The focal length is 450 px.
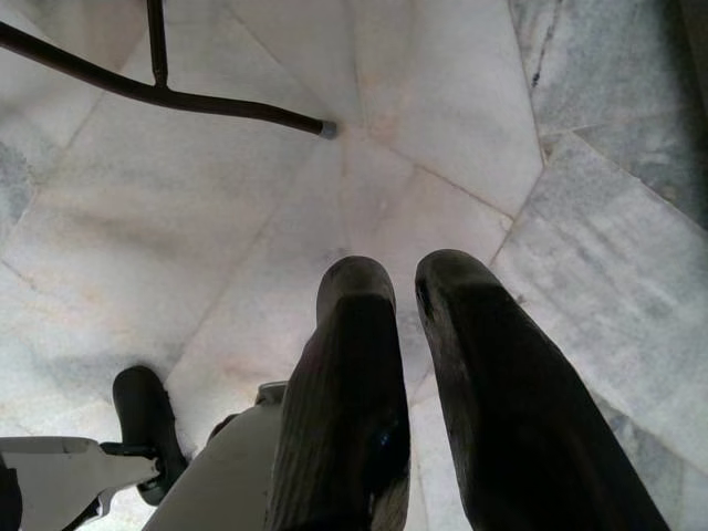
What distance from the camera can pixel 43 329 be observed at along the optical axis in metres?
0.656

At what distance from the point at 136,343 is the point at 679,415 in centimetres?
80.7

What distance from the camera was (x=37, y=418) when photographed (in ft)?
2.123

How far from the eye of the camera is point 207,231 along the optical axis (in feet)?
2.183

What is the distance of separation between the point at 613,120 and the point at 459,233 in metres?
0.302

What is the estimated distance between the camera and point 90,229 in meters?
0.666

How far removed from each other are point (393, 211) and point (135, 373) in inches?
17.38

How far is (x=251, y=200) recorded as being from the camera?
670 mm

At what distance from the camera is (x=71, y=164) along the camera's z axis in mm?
675

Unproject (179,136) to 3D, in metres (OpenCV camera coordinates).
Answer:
(-0.267, -0.188, 0.676)

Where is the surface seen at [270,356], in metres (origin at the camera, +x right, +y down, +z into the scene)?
(-0.125, 0.140, 0.652)

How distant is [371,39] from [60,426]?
742mm

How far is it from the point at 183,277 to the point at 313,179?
9.51 inches

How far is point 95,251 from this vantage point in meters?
0.663

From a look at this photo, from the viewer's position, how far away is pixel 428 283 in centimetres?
8.6

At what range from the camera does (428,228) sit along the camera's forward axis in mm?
670

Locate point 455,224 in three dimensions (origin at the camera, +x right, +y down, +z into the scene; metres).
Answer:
(0.149, -0.055, 0.671)

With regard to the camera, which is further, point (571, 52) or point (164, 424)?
point (571, 52)

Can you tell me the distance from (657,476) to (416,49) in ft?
2.409
